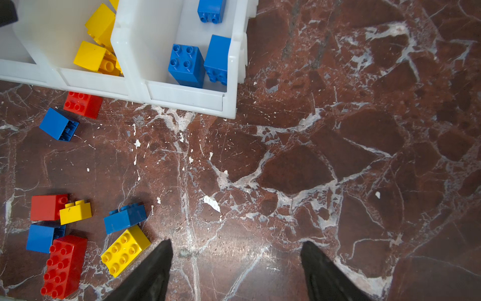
Q1. Suppose the gripper grabbed at its current spot and missed the red square brick seen at [83, 104]; from the camera's view, was the miss to the left or right of the red square brick seen at [83, 104]?
A1. right

Q2. Would shifting the gripper slightly rightward, as seen by the camera, bring it nearer to the red square brick seen at [83, 104]?
A2. no

Q3. If someone wants the gripper to touch the blue brick seen at [58, 124], which way, right or left, should they move it in the camera's view?
A3. left

Q4. Which side of the photo is the blue brick seen at [58, 124] on, right or left?
A4. left

